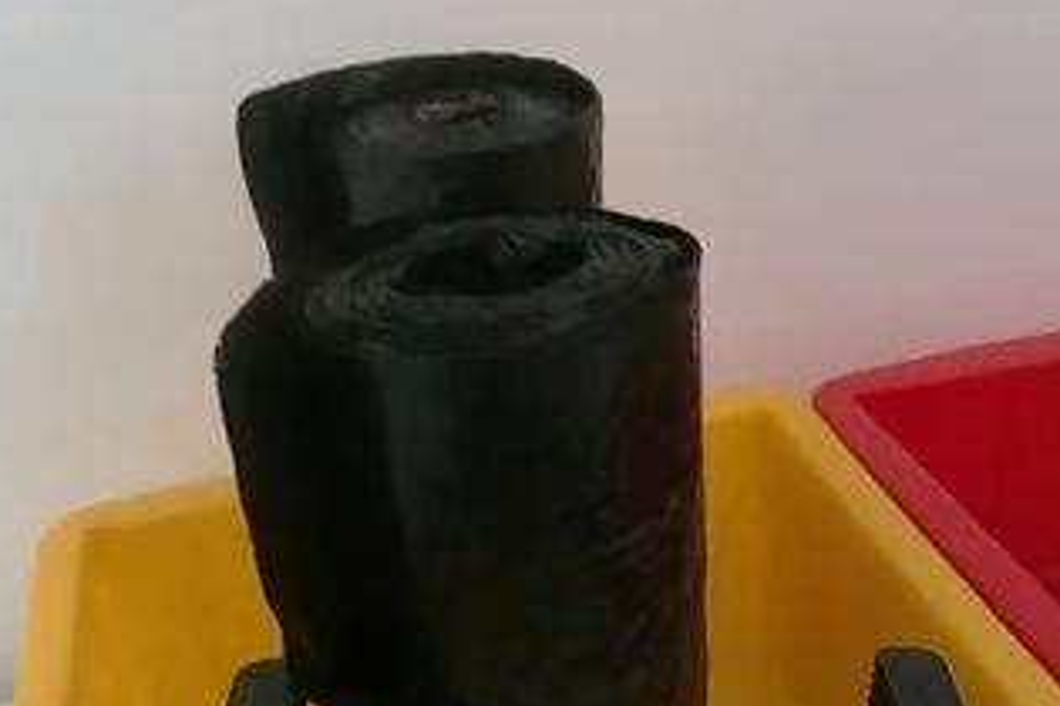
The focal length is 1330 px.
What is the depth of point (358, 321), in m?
0.142
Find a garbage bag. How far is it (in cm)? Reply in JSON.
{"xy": [486, 526], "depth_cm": 14.6}
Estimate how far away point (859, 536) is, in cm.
28.1
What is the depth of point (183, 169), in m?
0.292
